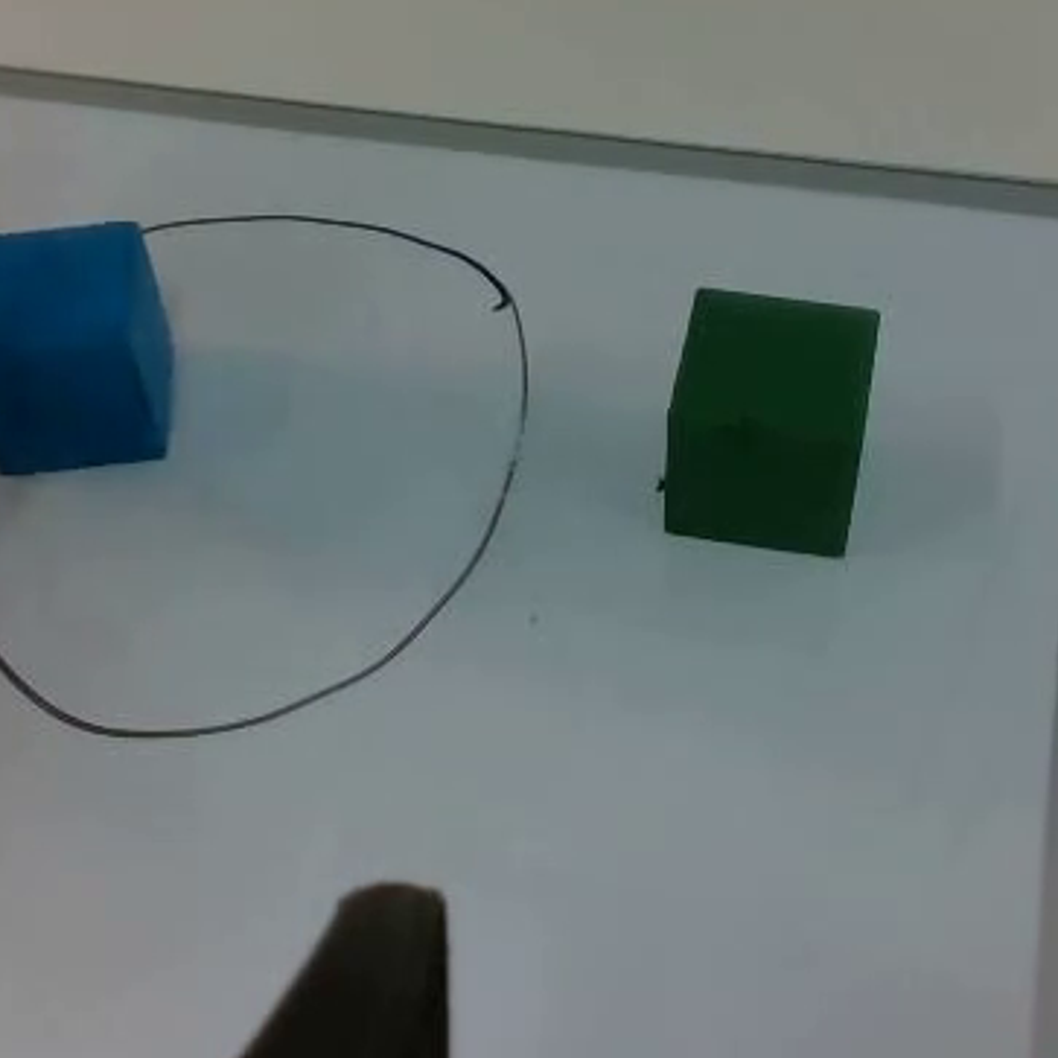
1. Before I do anything, I need to know how wide the green cube at (x=770, y=424) is.
About 0.049 metres
2. What depth would a depth sensor at the camera report for the blue cube at (x=62, y=345)?
About 0.476 metres
3. From where this photo was taken, how far away is the green cube at (x=770, y=424)?
About 0.445 metres
